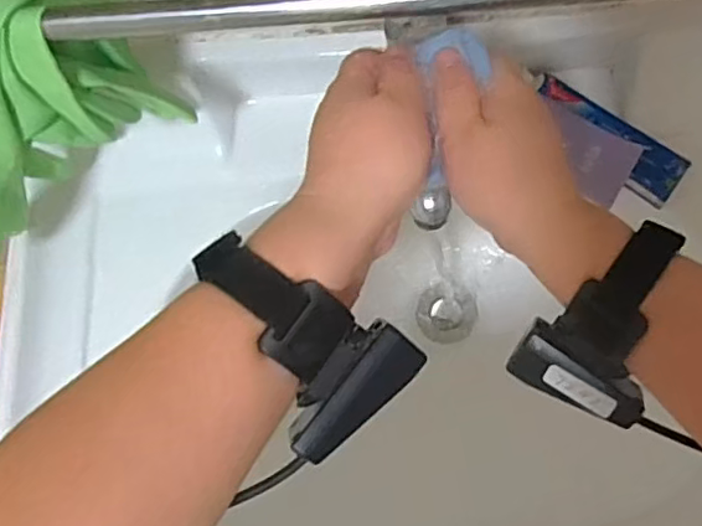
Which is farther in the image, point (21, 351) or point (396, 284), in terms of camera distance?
point (396, 284)

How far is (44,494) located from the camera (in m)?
0.25

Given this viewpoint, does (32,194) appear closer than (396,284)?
Yes

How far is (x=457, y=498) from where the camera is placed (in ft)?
1.83

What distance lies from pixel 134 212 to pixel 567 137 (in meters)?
0.37

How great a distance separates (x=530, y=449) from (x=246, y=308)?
0.35 m

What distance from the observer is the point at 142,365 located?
0.927ft

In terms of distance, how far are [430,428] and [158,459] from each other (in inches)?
13.34

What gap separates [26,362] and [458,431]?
1.081ft

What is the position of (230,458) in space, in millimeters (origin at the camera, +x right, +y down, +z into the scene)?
(-43, 73, 287)

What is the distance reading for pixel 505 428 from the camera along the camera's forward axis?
1.859ft

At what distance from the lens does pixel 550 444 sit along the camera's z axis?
1.826 feet

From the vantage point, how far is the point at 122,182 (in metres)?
0.63

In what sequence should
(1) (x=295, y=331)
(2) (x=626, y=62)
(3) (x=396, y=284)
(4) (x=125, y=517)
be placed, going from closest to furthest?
(4) (x=125, y=517)
(1) (x=295, y=331)
(2) (x=626, y=62)
(3) (x=396, y=284)

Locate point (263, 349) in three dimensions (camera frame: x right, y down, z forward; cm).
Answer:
(-3.2, 3.3, 29.2)

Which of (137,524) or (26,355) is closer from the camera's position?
(137,524)

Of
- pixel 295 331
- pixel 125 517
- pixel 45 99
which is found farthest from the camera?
pixel 45 99

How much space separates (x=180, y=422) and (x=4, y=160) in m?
0.29

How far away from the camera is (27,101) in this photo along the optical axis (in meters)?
0.44

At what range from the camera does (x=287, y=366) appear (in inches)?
11.77

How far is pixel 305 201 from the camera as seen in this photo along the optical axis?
12.49 inches

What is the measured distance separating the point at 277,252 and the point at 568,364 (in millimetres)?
157

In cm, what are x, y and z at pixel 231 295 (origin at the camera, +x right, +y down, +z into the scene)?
(-4.6, 1.2, 29.9)
